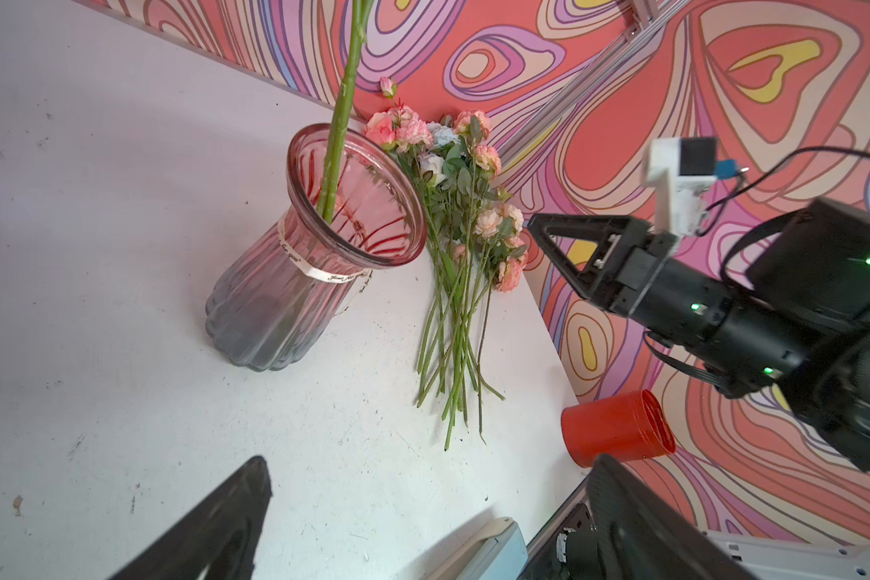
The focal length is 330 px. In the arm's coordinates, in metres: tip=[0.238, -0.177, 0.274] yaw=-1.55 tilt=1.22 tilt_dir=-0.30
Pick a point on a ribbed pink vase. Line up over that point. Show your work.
Ribbed pink vase: pixel (271, 309)
Where the gripper would land: (203, 526)
Error right in the image ≈ -0.021 m, ignoring height (the point only appears right of the landing spot because of the viewpoint)
Error up in the image ≈ 0.124 m
Image right, in the arm's axes = (cos(yaw), sin(yaw)) = (cos(-1.55), sin(-1.55)) = (0.021, -1.000)
Image up, in the arm's axes = (-sin(yaw), cos(yaw)) = (1.000, 0.021)
Move = error right × image right + error up × image up = -0.021 × (0.021, -1.000) + 0.124 × (1.000, 0.021) = (0.124, 0.024) m
Goal = tip + move = (0.238, -0.177) + (0.124, 0.024) = (0.362, -0.153) m
Length of the move = √(0.124² + 0.024²) = 0.126 m
Lined up before moving (within 0.02 m)? 0.126 ≥ 0.02, so no
